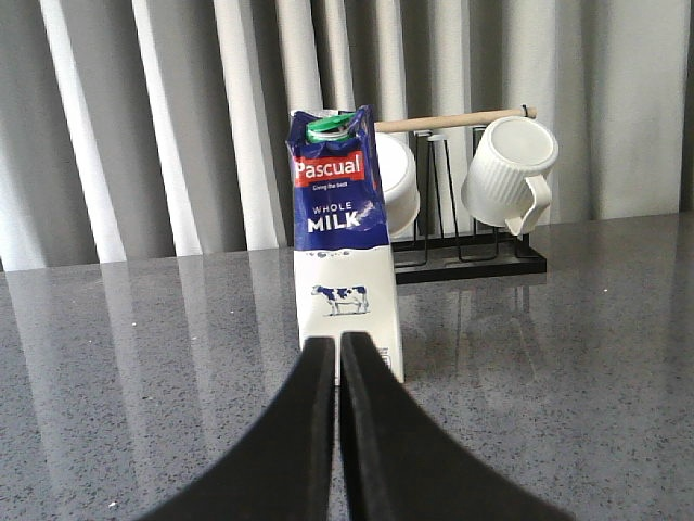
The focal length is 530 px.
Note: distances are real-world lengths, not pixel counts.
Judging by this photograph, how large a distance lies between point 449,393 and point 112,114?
608mm

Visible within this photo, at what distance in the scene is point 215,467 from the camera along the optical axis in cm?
6.8

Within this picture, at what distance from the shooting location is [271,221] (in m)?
0.765

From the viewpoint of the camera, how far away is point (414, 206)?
575mm

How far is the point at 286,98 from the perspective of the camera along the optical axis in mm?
727

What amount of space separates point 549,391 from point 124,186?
0.634 m

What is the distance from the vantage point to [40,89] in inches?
29.61

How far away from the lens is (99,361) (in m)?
0.471

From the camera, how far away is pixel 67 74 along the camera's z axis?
2.322 ft

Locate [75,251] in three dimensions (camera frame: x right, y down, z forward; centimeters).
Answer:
(-41.6, 2.2, 81.7)

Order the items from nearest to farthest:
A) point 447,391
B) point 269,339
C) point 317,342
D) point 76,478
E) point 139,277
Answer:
1. point 317,342
2. point 76,478
3. point 447,391
4. point 269,339
5. point 139,277

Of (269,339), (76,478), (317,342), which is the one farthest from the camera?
(269,339)

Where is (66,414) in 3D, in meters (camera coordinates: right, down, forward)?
(-0.207, 0.131, 0.395)

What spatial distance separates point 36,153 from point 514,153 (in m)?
0.656

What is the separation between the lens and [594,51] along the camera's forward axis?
2.480ft

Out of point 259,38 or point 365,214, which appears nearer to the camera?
point 365,214

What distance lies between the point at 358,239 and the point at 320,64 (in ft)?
1.377

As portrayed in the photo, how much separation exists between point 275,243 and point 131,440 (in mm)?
443

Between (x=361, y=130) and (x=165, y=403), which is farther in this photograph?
(x=165, y=403)

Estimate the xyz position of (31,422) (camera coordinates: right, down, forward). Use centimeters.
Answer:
(-22.8, 13.4, 38.6)

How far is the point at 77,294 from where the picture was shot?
66.4 cm

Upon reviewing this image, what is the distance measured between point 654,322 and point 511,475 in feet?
0.783

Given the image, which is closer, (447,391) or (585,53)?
(447,391)
